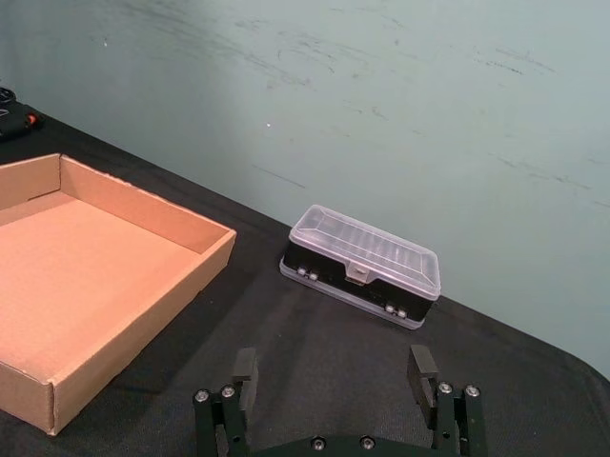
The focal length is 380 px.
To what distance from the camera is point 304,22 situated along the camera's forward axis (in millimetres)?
643

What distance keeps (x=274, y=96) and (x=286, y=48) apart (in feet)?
0.286

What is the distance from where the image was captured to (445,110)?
617mm

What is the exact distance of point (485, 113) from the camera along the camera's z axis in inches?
23.53

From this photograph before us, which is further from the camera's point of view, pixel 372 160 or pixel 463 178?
pixel 372 160

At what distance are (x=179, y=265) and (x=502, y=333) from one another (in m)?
0.357

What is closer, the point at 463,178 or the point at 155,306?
the point at 155,306

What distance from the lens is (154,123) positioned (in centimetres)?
82.2

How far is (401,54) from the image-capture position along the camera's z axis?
0.609 m

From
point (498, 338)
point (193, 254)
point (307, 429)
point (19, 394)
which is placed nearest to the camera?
point (19, 394)

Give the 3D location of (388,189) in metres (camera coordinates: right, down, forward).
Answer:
(0.157, -0.073, 0.698)

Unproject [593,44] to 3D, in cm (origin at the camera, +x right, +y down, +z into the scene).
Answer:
(40.5, -25.9, 52.2)

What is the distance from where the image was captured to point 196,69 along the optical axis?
74.2 centimetres

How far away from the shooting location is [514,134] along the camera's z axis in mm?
594

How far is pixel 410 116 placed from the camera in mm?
638

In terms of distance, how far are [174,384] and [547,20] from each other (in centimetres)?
65.4

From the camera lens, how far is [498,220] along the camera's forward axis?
0.650 metres

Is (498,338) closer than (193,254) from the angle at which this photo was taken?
No

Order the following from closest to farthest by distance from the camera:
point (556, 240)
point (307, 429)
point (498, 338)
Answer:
1. point (307, 429)
2. point (498, 338)
3. point (556, 240)

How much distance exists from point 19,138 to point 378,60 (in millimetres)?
531

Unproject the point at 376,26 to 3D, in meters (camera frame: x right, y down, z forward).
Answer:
(0.119, -0.331, 0.607)

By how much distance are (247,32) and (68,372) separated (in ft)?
2.160

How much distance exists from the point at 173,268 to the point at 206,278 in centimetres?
3.6
